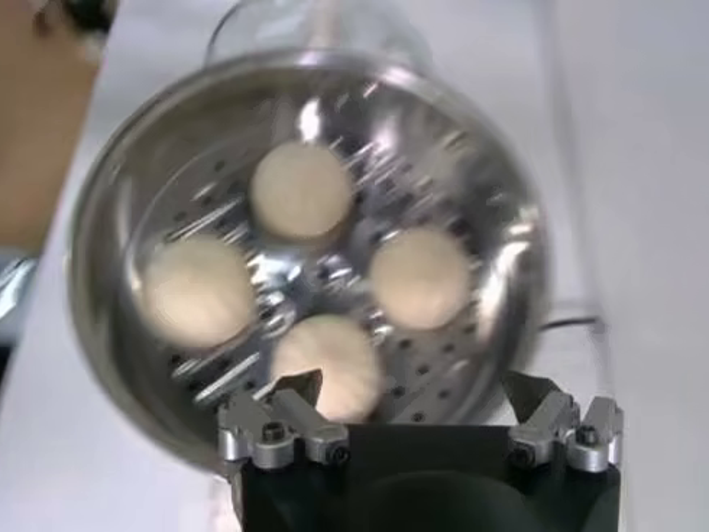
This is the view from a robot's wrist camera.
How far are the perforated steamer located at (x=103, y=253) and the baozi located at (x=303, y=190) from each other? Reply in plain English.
Close to 5 inches.
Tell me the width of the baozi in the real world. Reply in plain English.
Something like 3 inches.
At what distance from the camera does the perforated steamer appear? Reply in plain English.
Looks like 12 inches.
